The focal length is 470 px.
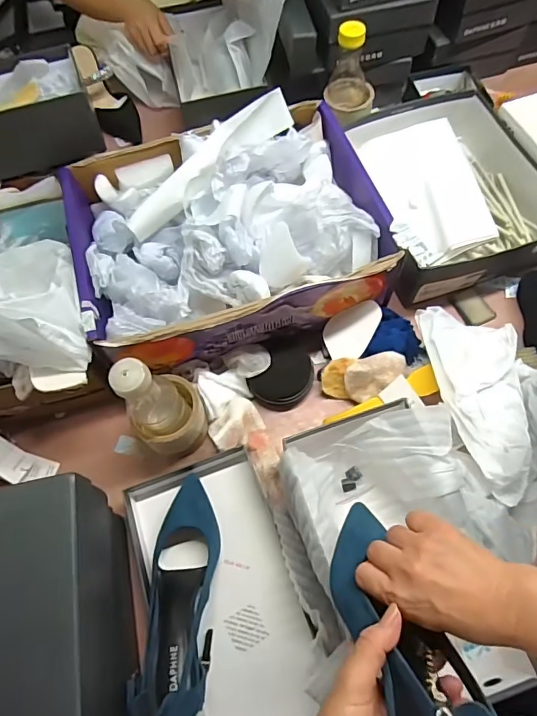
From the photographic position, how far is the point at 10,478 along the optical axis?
61.5cm

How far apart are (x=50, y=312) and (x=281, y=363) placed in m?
0.297

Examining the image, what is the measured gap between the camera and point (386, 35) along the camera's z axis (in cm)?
78.6

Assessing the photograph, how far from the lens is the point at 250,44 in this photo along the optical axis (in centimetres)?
86.3

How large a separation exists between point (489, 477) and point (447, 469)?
82 mm

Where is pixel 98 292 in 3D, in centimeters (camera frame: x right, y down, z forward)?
(-21.6, -8.3, 59.6)

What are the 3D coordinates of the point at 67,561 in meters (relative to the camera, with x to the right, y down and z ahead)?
(-0.176, 0.179, 0.411)

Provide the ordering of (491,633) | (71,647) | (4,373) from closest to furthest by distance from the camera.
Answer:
(491,633) → (71,647) → (4,373)

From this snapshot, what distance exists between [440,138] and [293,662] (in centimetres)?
78.1

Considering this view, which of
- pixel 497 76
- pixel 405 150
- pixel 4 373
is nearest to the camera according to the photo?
pixel 4 373

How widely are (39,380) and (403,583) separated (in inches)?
16.61

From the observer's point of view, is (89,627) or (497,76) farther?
(497,76)

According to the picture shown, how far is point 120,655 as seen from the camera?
465 mm

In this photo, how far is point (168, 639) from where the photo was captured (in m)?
0.505

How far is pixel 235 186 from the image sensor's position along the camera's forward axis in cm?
61.1

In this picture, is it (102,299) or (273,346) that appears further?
(273,346)

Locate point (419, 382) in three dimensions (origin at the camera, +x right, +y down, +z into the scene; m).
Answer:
(0.202, 0.033, 0.631)

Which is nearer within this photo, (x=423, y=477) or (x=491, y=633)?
(x=491, y=633)

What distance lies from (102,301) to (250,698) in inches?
19.07

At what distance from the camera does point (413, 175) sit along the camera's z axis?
763mm

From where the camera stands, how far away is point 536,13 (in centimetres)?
82.7

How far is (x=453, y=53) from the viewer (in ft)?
2.793

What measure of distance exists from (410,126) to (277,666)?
0.801m
